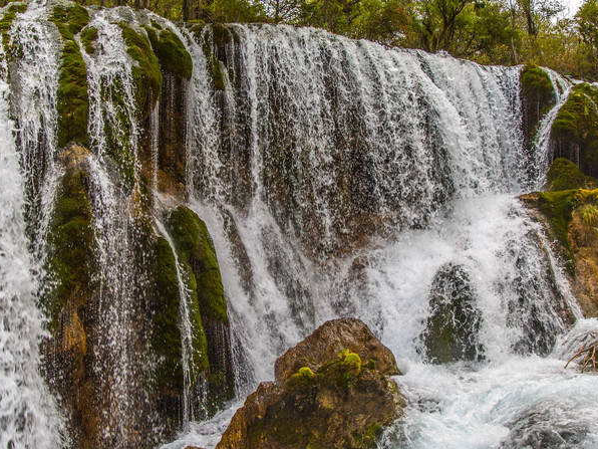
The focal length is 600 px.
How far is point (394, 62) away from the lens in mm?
12743

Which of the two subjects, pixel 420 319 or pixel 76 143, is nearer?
pixel 76 143

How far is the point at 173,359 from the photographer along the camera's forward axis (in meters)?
7.08

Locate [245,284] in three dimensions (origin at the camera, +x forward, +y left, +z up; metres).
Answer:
(8.97, 0.81, -0.91)

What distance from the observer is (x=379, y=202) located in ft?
37.8

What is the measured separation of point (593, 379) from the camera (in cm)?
711

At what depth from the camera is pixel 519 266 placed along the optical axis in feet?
31.3

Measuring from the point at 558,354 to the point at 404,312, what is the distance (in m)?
2.35

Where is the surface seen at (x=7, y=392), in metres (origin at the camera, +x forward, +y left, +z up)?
(5.84, 2.91, -1.67)

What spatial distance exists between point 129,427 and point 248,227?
412 cm

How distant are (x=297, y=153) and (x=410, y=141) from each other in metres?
2.34

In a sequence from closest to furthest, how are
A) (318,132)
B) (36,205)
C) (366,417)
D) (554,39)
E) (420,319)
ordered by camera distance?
(366,417), (36,205), (420,319), (318,132), (554,39)

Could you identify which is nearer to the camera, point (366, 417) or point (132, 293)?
point (366, 417)

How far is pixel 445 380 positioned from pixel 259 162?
4950 mm

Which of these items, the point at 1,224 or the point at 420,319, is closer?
the point at 1,224

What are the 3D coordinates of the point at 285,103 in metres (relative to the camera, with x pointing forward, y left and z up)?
(11.15, 0.26, 2.21)

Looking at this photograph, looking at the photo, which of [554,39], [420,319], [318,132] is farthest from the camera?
[554,39]

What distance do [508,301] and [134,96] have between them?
6299 mm

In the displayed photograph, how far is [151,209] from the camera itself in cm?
809

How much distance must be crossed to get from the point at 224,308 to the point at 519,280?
15.1 ft

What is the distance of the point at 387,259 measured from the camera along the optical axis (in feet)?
35.4

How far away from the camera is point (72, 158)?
742cm

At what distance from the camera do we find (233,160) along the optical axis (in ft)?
34.2
